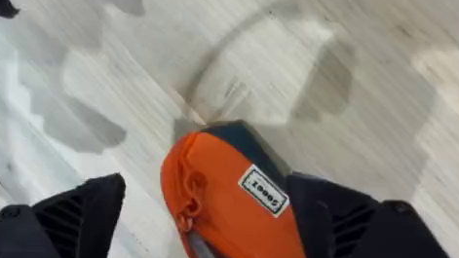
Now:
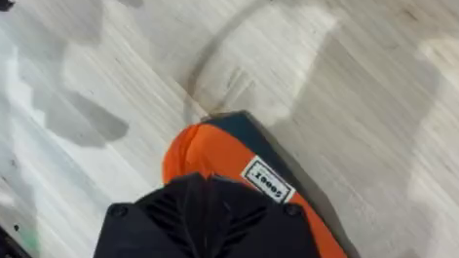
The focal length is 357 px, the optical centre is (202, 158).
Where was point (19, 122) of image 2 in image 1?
[17, 126]
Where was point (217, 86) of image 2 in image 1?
[216, 95]
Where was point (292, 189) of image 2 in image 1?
[288, 198]
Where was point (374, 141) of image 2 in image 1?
[368, 153]
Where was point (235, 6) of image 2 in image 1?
[234, 18]
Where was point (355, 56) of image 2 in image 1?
[350, 70]
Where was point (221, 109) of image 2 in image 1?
[219, 118]
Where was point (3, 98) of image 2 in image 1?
[2, 102]
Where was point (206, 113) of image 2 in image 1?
[203, 122]
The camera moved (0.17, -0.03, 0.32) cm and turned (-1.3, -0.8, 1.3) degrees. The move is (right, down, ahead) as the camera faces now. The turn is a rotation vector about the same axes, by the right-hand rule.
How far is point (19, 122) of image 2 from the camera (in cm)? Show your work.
In image 1: (17, 126)
Lens distortion: small
Without the rotation = (17, 126) rotated by (1.3, 0.8, -1.3) degrees = (22, 122)
Parallax in x = 22 - 19 = 3 px, too small to triangulate
Depth ≈ 35.5 cm
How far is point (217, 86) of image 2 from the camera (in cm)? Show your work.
In image 1: (216, 95)
Lens distortion: small
Without the rotation = (216, 95) rotated by (1.3, 0.8, -1.3) degrees = (220, 86)
Parallax in x = 220 - 217 = 3 px, too small to triangulate
Depth ≈ 27.9 cm
